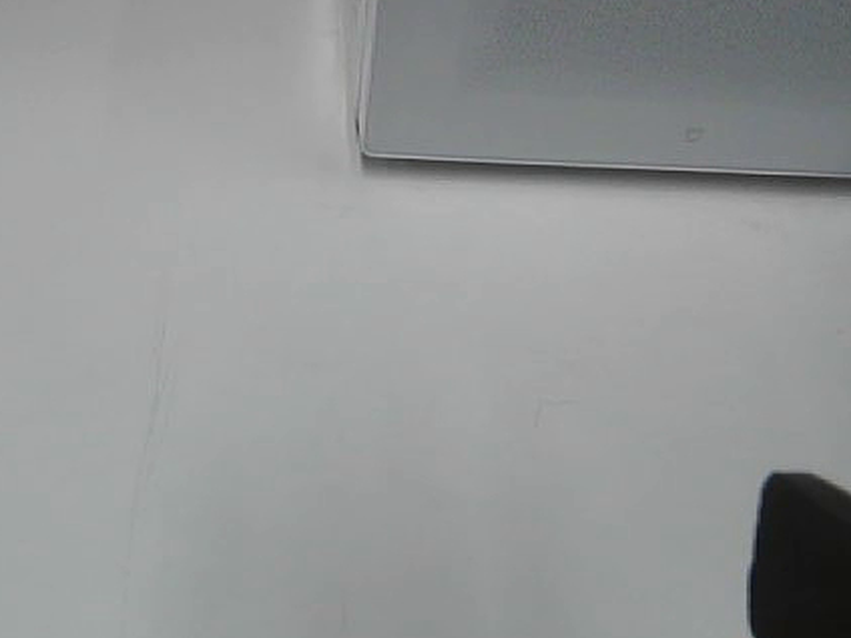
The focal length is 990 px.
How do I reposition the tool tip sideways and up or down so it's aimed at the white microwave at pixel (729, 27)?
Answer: right: 7.1 inches / up: 1.3 inches
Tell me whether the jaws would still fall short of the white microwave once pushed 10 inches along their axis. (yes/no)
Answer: yes
